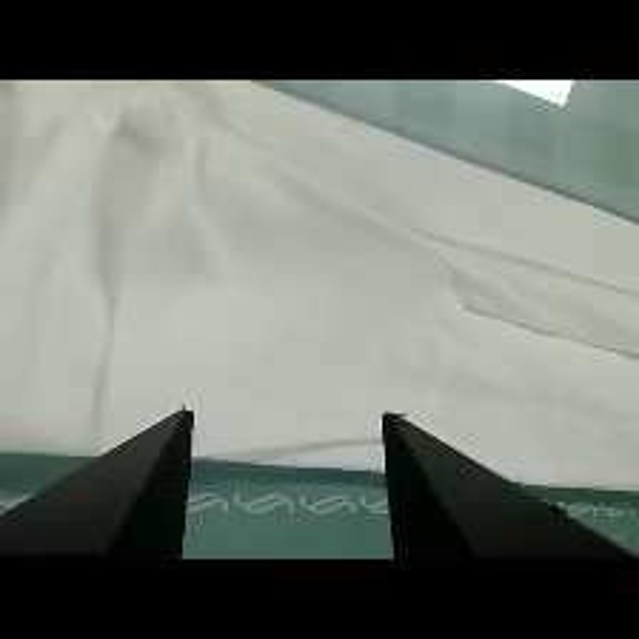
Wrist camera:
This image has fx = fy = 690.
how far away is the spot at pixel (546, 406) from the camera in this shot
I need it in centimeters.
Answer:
The spot at pixel (546, 406) sits about 41.3cm away.
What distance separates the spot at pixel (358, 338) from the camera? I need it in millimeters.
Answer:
Close to 356mm.
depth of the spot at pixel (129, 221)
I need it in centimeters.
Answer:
30.5cm from the camera.
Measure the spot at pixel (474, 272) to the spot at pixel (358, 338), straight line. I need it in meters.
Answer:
It comes to 0.086m.
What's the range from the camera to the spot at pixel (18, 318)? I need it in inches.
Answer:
Somewhere near 11.2in.
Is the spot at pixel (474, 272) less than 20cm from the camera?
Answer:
Nope
